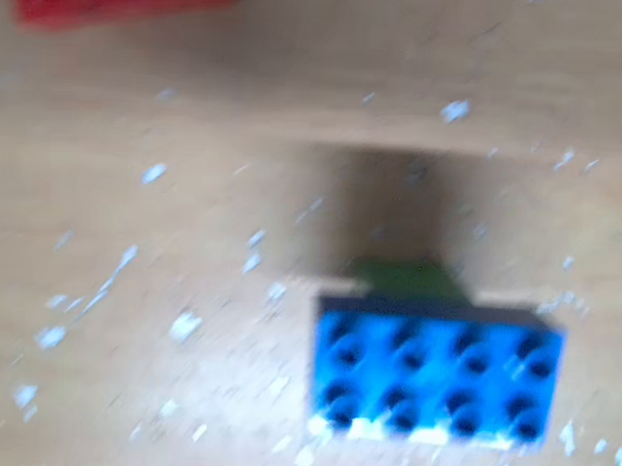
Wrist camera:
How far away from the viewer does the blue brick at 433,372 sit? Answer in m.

Around 0.134 m

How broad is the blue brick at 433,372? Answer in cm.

Around 3.4 cm

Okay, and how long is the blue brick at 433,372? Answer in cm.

Around 5.8 cm

